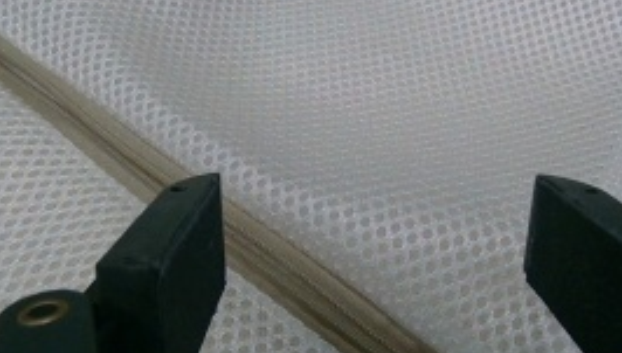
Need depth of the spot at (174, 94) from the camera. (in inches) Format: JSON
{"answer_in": 6.7}
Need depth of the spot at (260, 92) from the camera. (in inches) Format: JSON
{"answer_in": 7.2}
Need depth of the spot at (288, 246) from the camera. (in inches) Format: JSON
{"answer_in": 5.6}
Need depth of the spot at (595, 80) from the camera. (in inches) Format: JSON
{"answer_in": 7.5}
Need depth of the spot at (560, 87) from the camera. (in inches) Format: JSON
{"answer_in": 7.5}
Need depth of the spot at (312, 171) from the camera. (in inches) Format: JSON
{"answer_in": 6.2}
